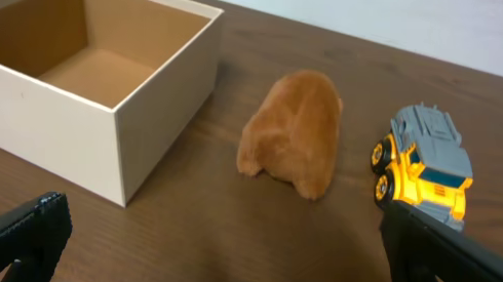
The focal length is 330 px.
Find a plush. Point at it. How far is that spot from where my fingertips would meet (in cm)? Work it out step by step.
Where the fingertips would meet: pixel (222, 223), depth ≈ 9.5 cm
Plush: pixel (291, 133), depth ≈ 25.8 cm
Ahead = object depth - fingertip depth = 25.8 - 9.5 = 16.3 cm
Right of the fingertips ≈ 5.3 cm
Down from the fingertips ≈ -1.0 cm
Distance = √(ahead² + right² + down²) = √(16.3² + 5.3² + (-1.0)²) = 17.2 cm
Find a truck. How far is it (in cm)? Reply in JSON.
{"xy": [421, 160], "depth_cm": 25.5}
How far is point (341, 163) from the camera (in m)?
0.33
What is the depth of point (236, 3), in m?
0.62
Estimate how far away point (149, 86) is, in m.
0.23
